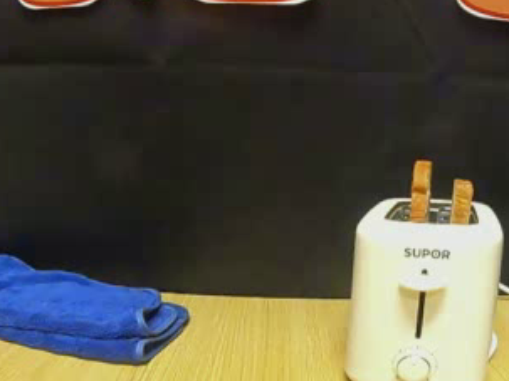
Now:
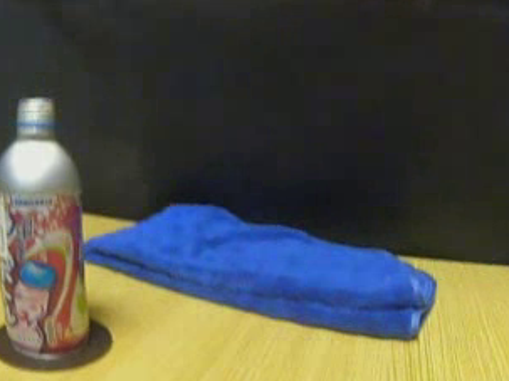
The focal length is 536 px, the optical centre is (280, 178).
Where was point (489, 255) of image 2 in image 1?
[252, 288]
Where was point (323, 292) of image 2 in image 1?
[67, 327]
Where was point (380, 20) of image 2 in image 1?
[121, 83]
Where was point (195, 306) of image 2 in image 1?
out of view
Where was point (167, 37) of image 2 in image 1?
out of view
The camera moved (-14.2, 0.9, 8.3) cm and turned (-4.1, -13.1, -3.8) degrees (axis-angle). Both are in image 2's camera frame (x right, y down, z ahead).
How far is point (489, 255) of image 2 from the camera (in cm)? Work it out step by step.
Match in image 1: (252, 288)
Lens distortion: too large to triangulate
Estimated depth ≈ 59.2 cm
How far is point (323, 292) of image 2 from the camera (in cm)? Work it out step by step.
Match in image 1: (67, 327)
Lens distortion: too large to triangulate
Estimated depth ≈ 45.4 cm
